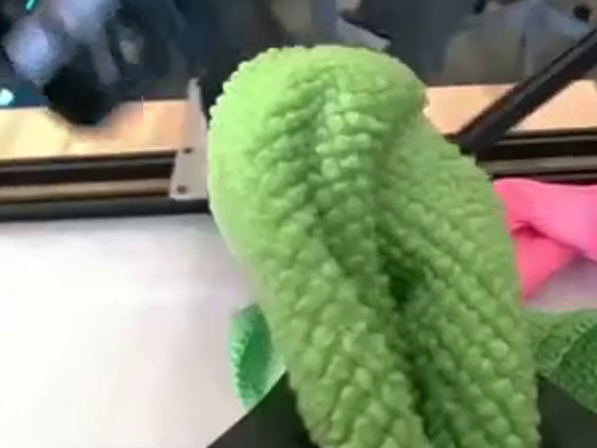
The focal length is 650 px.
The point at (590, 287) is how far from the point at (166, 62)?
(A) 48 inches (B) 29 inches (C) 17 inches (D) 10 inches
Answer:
C
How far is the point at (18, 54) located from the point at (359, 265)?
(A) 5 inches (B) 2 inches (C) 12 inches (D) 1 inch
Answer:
A
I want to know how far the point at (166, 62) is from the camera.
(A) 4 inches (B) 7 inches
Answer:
B
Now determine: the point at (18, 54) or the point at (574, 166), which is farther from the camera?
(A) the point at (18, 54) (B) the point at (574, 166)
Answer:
B
